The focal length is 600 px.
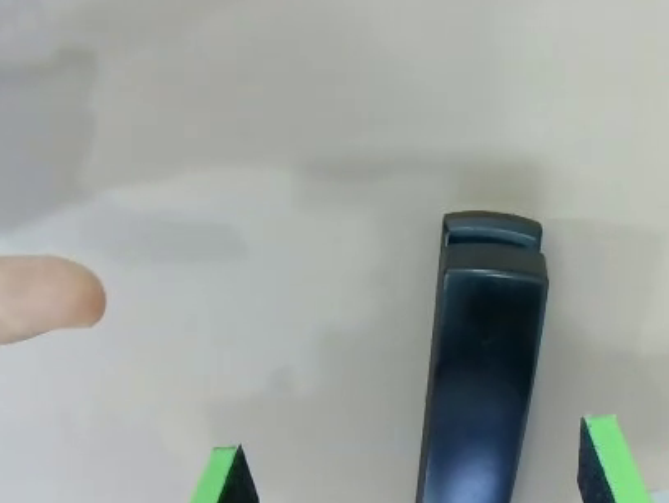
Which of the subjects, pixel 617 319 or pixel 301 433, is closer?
pixel 617 319

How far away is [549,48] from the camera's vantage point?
0.597 feet

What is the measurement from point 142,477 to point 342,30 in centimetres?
20.1

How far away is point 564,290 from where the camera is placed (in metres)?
0.19

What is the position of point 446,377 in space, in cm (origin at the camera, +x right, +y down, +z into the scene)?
(3.0, 3.3, 15.4)

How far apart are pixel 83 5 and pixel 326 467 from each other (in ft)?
0.68

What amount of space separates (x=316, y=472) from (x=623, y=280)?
0.448ft

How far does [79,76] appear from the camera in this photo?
218 millimetres

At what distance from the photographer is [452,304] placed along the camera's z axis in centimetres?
14.8

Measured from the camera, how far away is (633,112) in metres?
0.18

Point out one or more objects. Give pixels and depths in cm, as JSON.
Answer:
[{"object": "black stapler", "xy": [484, 387], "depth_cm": 15.3}]

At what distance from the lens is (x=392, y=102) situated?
0.642 ft

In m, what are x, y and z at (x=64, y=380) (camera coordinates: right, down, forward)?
(-0.120, 0.056, 0.241)

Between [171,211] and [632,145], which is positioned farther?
[171,211]

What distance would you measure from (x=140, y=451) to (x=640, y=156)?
228 millimetres

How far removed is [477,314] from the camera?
0.484ft

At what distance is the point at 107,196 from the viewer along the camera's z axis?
0.730 feet

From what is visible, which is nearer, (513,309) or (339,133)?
(513,309)
